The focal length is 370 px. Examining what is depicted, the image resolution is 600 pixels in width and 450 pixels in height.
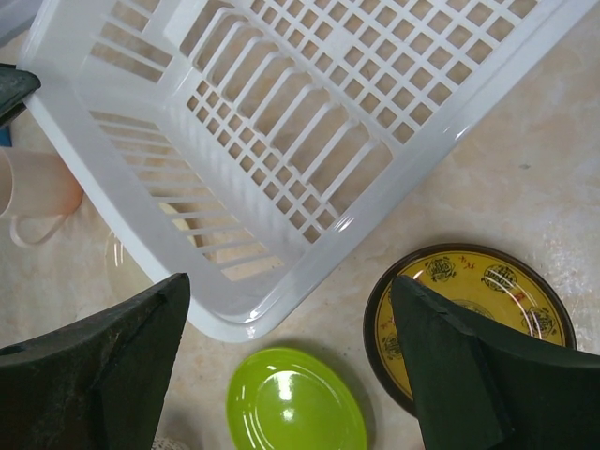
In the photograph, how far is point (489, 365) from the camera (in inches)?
2.93

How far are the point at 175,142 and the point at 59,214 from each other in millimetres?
221

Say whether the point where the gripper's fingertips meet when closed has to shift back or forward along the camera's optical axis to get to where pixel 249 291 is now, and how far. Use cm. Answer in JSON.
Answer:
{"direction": "forward", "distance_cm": 10.8}

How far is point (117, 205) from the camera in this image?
261mm

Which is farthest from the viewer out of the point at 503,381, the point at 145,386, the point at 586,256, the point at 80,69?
the point at 80,69

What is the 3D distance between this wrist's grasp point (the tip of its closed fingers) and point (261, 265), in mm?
231

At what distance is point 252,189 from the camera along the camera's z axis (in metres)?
0.367

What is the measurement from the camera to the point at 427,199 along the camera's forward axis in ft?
1.006

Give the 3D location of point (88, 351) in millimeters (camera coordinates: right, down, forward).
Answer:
(-45, 26, 77)

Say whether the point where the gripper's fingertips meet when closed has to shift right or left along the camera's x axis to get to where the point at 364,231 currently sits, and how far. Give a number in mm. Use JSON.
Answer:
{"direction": "right", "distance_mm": 36}

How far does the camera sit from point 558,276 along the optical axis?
268 millimetres

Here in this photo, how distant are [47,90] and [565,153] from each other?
0.413m

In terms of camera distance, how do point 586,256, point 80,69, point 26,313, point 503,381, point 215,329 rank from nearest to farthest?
point 503,381
point 215,329
point 586,256
point 80,69
point 26,313

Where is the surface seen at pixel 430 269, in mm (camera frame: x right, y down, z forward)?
(107, 34, 300)

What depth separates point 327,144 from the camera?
13.05 inches

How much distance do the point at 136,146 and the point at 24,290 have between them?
396mm

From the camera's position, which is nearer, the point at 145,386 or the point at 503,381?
the point at 503,381

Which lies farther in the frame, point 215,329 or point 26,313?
point 26,313

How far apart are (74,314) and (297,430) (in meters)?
0.362

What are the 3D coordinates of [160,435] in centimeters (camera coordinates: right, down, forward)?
(-17.1, 25.5, 44.7)

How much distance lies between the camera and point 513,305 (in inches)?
10.89

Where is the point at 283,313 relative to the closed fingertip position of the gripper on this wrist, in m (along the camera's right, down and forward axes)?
(-0.005, 0.027, 0.054)

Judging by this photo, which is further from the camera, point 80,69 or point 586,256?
point 80,69

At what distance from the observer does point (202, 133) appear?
0.391 meters

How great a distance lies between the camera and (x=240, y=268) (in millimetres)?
387

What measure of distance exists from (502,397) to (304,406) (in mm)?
318

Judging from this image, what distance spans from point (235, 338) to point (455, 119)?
0.165 metres
